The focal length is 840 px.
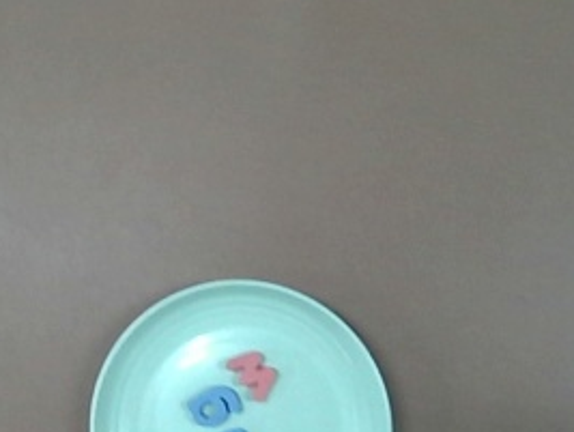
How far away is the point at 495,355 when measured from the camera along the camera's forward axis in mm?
577

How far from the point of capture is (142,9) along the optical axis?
606 mm

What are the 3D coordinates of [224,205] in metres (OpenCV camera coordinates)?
(-0.044, -0.007, 0.587)

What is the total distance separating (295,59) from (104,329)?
23.2 cm

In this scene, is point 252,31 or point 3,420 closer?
point 3,420

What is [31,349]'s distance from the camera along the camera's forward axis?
0.57m

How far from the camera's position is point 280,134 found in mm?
595

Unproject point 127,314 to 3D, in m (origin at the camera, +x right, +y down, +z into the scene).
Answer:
(-0.112, 0.069, 0.575)

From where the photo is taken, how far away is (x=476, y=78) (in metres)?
0.60

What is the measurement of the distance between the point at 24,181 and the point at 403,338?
0.29 meters

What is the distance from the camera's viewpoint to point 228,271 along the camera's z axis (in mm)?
581

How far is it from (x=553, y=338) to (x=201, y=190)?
25.8cm

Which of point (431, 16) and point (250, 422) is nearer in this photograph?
point (250, 422)

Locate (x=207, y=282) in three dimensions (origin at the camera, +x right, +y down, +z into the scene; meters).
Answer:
(-0.056, 0.047, 0.580)

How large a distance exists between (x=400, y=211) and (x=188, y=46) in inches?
7.43

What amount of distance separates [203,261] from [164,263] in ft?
0.09

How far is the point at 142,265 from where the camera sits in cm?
58.0

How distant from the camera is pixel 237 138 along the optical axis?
594mm

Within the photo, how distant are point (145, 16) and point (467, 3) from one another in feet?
0.73

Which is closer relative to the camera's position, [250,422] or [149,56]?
[250,422]

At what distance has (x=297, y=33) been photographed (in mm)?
606
